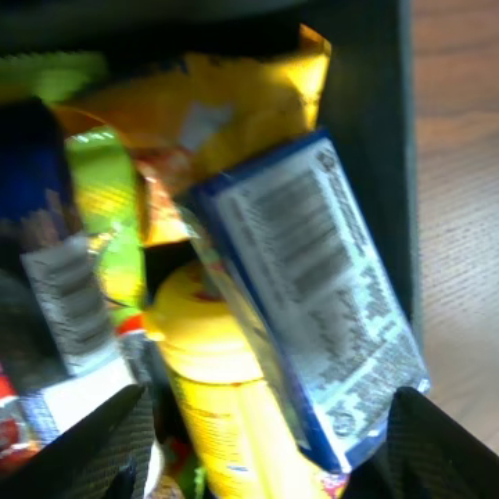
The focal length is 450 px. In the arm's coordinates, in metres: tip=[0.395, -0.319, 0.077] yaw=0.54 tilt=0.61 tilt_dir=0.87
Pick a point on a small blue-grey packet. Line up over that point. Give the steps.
Small blue-grey packet: at (280, 236)
Going straight down, the gripper lands at: (184, 336)
Error right in the picture ≈ 0.009 m
Error up in the picture ≈ 0.035 m
Picture right, in the arm's axes = (cos(yaw), sin(yaw)) = (cos(0.54), sin(0.54)) = (0.858, 0.514)
Picture up, in the arm's axes = (-sin(yaw), cos(yaw)) = (-0.514, 0.858)
Move = error right × picture right + error up × picture up = 0.009 × (0.858, 0.514) + 0.035 × (-0.514, 0.858) = (-0.010, 0.035) m
New position = tip + move = (0.395, -0.319) + (-0.010, 0.035) = (0.385, -0.284) m
Length of the move = √((-0.010)² + 0.035²) = 0.036 m
Lined up already (within 0.02 m)? 0.036 ≥ 0.02, so no
